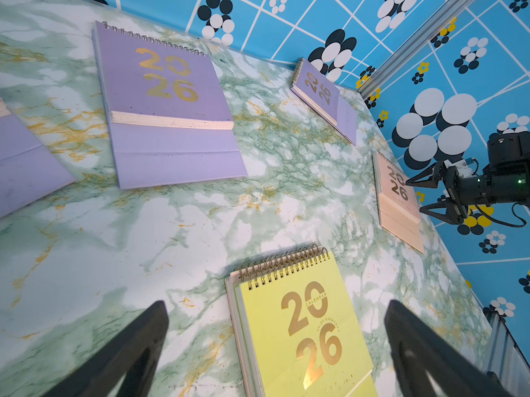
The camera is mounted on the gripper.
To center the yellow calendar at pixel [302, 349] on the tool axis, the gripper moves 32 mm right and 161 mm down.
The approach-axis offset between the TCP and the yellow calendar is 74 mm.
